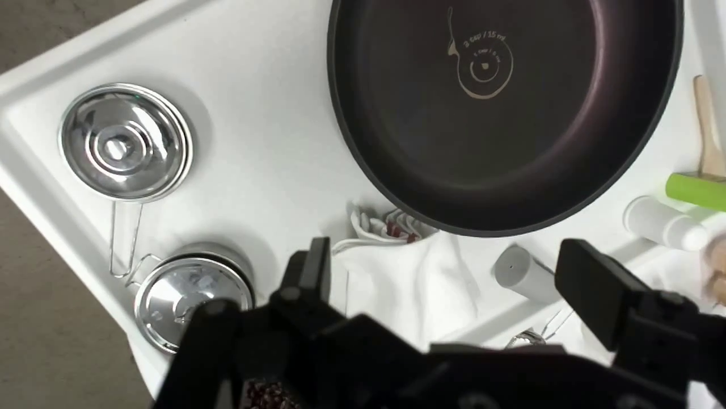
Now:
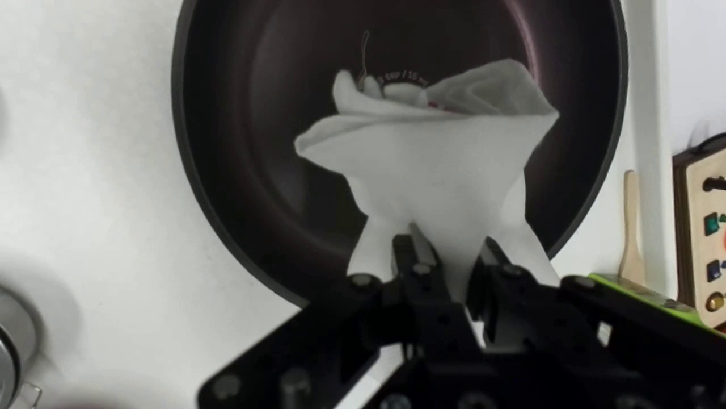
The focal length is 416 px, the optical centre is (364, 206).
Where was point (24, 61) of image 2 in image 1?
[218, 81]
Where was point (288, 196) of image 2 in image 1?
[407, 148]
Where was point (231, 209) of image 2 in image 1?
[372, 163]
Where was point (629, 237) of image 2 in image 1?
[705, 137]
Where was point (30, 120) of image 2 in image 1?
[226, 122]
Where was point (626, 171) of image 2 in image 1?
[695, 77]
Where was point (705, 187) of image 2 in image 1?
out of view
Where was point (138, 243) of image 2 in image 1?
[305, 200]
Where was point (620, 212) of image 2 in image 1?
[694, 115]
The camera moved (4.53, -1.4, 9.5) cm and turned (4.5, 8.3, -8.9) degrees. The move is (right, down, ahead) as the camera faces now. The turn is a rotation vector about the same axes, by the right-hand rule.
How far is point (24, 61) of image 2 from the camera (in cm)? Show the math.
Same point in image 1: (218, 81)
Lens distortion: small
Without the rotation = (218, 81) rotated by (-4.5, -8.3, 8.9) degrees = (171, 83)
Shift in x = 171 - 24 = 147 px
Pixels from centre = 171 - 364 = -193 px
Depth = (focal length · move right - pixels from centre · move ahead) / shift = (416 · 4.53 - (-193) · 9.5) / 147 = (1884.48 - (-1833.5)) / 147 = 3717.98 / 147 = 25.3 cm
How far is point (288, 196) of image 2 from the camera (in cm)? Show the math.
Same point in image 1: (407, 148)
Lens distortion: small
Without the rotation = (407, 148) rotated by (-4.5, -8.3, 8.9) degrees = (353, 184)
Shift in x = 353 - 288 = 65 px
Pixels from centre = 353 - 364 = -11 px
Depth = (focal length · move right - pixels from centre · move ahead) / shift = (416 · 4.53 - (-11) · 9.5) / 65 = (1884.48 - (-104.5)) / 65 = 1988.98 / 65 = 30.6 cm
